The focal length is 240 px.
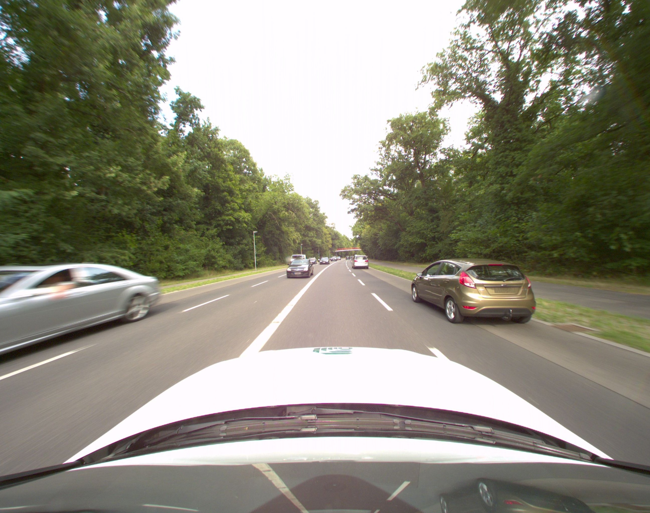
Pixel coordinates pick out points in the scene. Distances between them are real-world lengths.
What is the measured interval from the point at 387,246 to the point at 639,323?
136 feet

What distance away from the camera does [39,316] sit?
4.06 metres

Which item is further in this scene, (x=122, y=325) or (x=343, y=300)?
(x=343, y=300)

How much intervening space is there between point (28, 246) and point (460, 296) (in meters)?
17.1

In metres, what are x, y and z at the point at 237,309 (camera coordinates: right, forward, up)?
(-2.76, 7.29, -1.63)

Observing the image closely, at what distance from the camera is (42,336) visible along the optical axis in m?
4.04

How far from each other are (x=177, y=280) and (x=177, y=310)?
105 centimetres

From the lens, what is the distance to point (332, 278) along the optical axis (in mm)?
17377

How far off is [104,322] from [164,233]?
68.0 feet

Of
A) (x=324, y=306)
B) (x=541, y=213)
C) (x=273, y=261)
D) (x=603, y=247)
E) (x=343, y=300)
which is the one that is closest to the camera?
(x=324, y=306)

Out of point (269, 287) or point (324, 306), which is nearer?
point (324, 306)

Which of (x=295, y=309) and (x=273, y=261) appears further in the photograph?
(x=273, y=261)

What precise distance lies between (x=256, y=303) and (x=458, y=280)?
19.9ft

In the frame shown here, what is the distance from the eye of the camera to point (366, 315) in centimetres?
632

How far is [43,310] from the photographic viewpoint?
13.4 feet

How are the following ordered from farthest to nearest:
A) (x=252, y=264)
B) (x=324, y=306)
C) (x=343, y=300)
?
(x=252, y=264), (x=343, y=300), (x=324, y=306)

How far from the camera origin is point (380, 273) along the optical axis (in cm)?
2226

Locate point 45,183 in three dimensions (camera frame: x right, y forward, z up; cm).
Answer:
(-1256, 1073, 310)

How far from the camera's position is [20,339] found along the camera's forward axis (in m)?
3.79

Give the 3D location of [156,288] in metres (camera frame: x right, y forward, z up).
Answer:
(-4.75, 6.67, -0.90)

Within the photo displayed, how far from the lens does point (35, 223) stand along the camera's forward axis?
431 inches

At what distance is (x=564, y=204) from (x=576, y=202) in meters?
0.47

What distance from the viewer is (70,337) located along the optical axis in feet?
15.9
